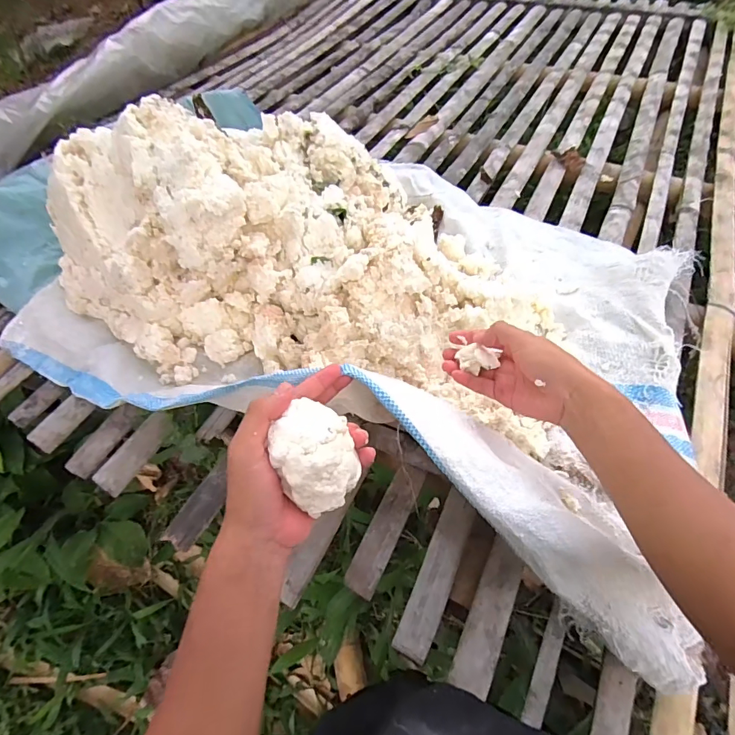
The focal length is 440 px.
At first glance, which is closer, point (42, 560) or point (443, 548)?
point (443, 548)

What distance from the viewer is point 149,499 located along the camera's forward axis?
49.81 inches

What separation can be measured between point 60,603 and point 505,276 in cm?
139.9

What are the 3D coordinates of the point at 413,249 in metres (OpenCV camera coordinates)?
(0.059, -0.153, 0.576)

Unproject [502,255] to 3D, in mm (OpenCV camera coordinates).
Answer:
(229, -190, 752)

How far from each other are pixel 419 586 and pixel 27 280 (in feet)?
2.51

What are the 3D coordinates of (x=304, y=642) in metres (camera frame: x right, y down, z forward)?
(-0.166, 0.724, 1.170)

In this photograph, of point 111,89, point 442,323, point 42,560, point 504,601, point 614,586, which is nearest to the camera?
point 614,586

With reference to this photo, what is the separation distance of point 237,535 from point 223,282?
40.9 cm

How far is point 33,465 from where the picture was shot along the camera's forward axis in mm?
1225

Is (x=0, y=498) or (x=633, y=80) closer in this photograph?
(x=633, y=80)

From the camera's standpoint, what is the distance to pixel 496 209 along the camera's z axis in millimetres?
813

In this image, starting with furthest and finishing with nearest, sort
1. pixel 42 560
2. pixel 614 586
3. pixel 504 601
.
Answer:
1. pixel 42 560
2. pixel 504 601
3. pixel 614 586

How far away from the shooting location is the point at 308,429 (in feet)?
1.07

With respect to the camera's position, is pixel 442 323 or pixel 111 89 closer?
pixel 442 323

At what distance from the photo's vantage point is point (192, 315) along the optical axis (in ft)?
2.07

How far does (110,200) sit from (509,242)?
625 millimetres

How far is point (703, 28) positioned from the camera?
116.6cm

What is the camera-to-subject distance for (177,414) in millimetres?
617

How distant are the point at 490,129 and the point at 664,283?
575mm

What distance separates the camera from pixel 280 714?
43.32 inches

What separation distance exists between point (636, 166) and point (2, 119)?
4.154ft

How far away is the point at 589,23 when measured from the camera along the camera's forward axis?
49.39 inches
